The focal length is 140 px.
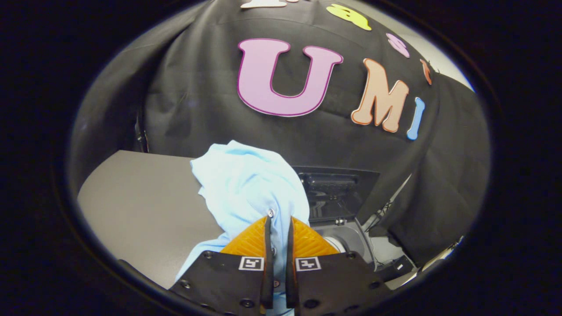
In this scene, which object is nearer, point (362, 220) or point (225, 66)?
point (225, 66)

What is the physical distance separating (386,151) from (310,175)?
0.49 meters

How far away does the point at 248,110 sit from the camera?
41.0cm

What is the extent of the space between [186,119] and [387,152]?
85.3 cm

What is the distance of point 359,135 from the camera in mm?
497

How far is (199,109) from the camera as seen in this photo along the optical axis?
0.38 meters

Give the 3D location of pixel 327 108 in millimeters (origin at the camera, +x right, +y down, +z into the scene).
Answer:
(140, -208, 426)

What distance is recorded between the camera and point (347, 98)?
40.6cm

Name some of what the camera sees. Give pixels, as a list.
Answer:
- grey table (145, 206)

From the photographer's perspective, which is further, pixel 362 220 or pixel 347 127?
pixel 362 220

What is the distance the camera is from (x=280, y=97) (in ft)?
1.29

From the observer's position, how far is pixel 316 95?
0.40 m

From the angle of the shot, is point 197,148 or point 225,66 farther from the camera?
point 197,148

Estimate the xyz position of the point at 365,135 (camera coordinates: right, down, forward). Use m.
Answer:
(0.322, -0.128, 0.501)

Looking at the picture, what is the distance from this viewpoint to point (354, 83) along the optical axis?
0.37 m

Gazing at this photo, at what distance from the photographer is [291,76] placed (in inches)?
14.00

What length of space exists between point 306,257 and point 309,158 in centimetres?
48.7

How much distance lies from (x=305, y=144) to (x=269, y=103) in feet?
0.67
